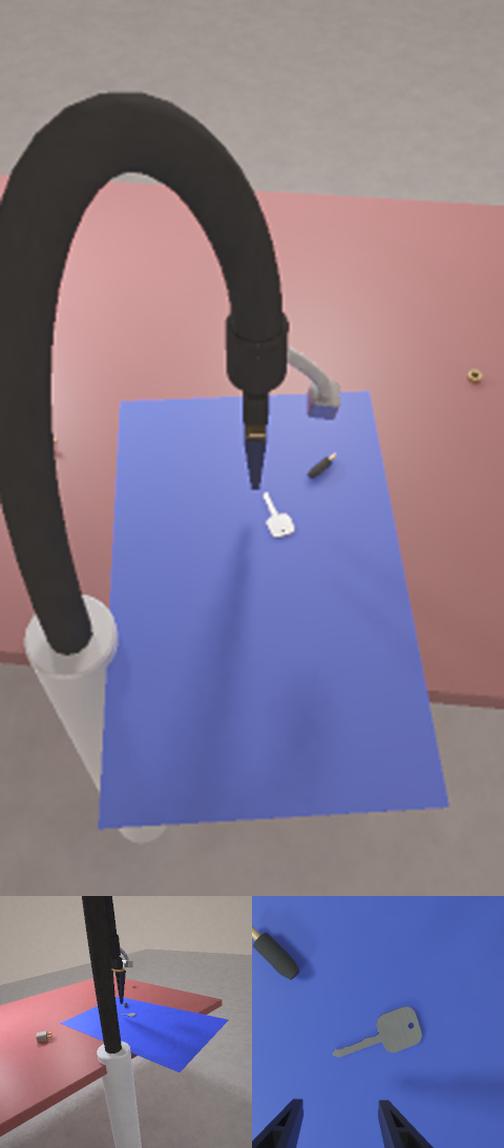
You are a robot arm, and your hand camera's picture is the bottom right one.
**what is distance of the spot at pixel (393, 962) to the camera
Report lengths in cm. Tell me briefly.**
Somewhere near 16.3 cm.

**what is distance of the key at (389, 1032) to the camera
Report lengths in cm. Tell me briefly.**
Somewhere near 16.7 cm.

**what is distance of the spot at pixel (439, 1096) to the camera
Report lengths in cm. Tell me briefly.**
Somewhere near 18.3 cm.

